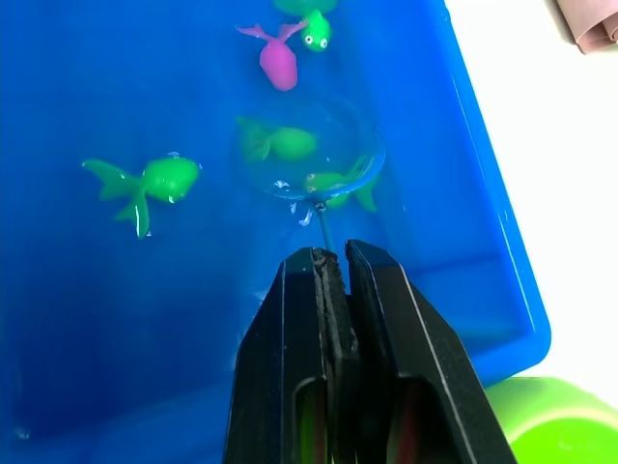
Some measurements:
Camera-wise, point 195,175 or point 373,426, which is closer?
Point 373,426.
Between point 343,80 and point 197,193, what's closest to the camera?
Point 197,193.
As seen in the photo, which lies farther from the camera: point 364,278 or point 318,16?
Point 318,16.
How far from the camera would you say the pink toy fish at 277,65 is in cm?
About 19.0 cm.
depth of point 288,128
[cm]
About 19.0 cm.
